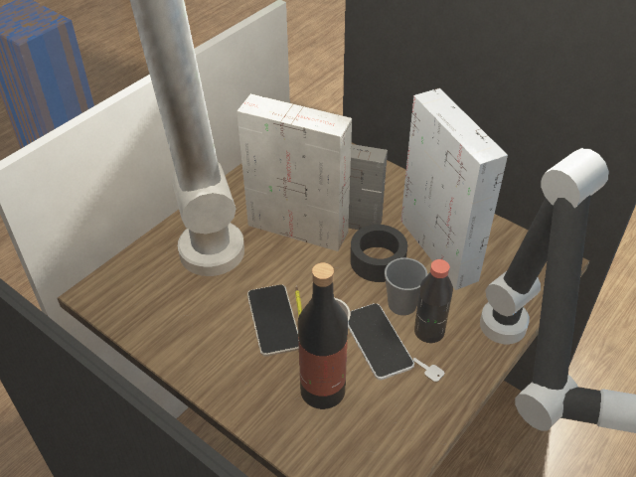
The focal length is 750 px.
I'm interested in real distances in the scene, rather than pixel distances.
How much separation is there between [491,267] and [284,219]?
0.416 metres

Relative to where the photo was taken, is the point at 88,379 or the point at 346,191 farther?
the point at 346,191

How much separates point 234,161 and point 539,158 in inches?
27.00

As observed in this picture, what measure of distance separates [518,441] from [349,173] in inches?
40.90

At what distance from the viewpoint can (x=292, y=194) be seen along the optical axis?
1.420 meters

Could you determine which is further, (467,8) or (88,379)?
(467,8)

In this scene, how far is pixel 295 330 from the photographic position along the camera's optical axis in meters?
1.338

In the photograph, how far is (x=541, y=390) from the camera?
3.461ft

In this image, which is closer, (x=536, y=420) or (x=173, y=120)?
(x=536, y=420)

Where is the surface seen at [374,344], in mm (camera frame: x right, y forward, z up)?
(99, 1316, -186)

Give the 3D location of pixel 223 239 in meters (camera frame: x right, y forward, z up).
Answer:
(-0.180, 1.422, -0.003)

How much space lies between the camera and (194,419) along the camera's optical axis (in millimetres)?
2077

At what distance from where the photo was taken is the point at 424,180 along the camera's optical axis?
4.542 ft

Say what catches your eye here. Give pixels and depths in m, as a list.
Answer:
- phone [273, 320]: 1.354 m
- cup [403, 278]: 1.382 m
- bottle [322, 344]: 1.106 m

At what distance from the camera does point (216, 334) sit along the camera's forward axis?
134.4 cm

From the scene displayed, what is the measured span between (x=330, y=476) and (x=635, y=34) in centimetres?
92.9

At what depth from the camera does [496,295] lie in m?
1.264

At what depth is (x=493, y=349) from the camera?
4.322 ft
